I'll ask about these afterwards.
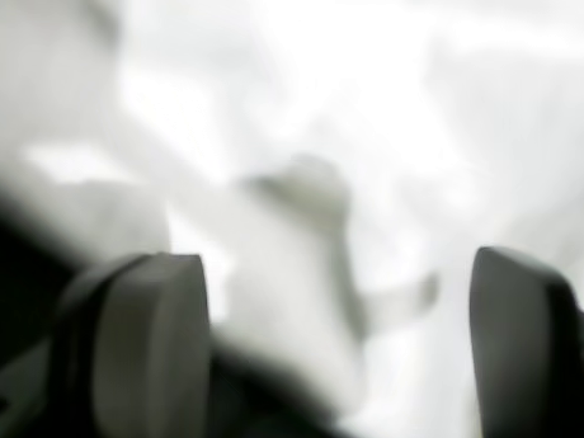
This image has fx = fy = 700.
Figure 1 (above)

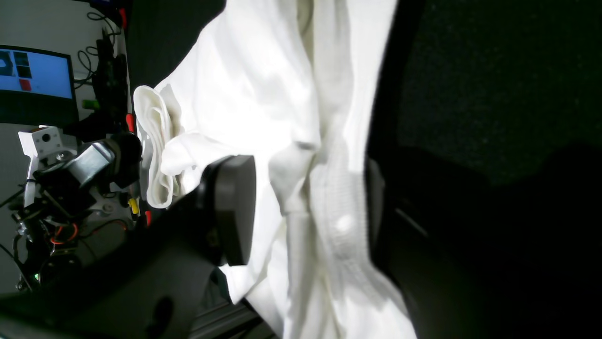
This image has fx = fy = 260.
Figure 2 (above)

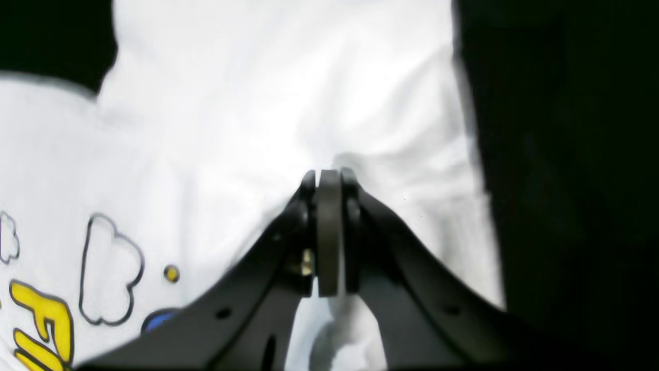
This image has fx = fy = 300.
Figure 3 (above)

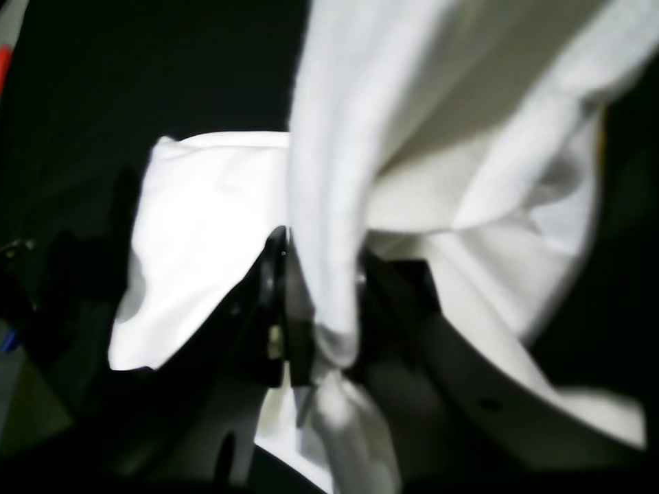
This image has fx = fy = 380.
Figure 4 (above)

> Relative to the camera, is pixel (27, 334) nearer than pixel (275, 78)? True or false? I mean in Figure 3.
false
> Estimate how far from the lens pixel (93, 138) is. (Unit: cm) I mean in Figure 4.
around 38.9 cm
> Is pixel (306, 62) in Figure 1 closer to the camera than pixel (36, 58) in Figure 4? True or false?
true
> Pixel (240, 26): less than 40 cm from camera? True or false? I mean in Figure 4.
true
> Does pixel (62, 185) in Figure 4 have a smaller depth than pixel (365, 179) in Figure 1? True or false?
false
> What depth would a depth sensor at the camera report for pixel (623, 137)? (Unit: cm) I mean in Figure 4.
around 14.8 cm
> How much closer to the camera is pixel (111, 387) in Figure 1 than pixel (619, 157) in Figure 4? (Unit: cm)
7.0 cm
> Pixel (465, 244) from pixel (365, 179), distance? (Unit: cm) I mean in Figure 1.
around 4.4 cm
